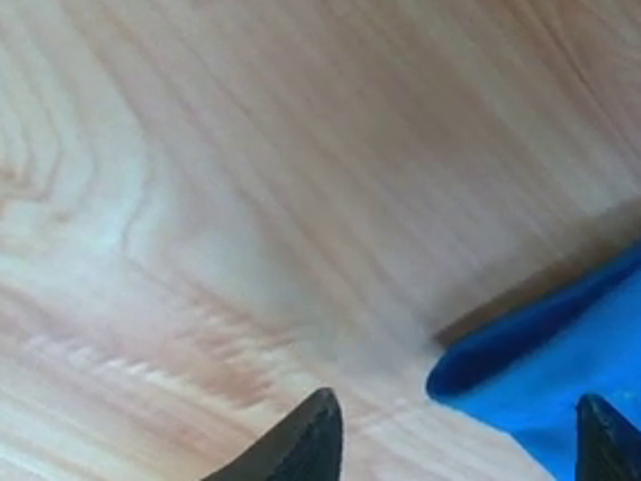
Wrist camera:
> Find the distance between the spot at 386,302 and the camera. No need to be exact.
Roughly 145 millimeters
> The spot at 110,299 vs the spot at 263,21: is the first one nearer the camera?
Nope
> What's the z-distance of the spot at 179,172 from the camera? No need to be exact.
Roughly 131 millimeters
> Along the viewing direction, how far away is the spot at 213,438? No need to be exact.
Roughly 178 millimeters
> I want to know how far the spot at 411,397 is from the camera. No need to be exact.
Roughly 162 millimeters
